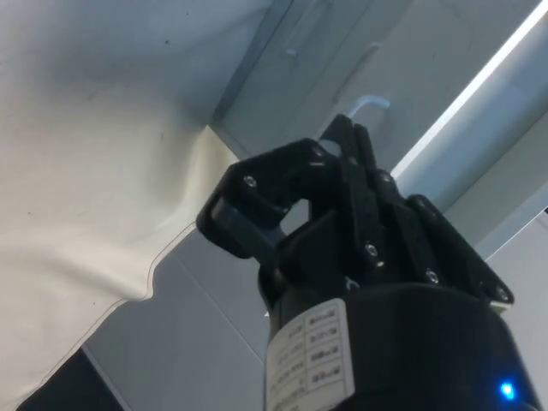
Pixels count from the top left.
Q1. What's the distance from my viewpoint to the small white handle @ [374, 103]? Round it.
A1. 35 cm

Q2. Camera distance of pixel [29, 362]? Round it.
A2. 84 cm

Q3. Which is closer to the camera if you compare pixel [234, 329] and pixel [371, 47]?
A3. Pixel [371, 47]

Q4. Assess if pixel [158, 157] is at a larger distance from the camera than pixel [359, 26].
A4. Yep

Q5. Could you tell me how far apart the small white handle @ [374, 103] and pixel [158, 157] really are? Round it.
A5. 36 cm

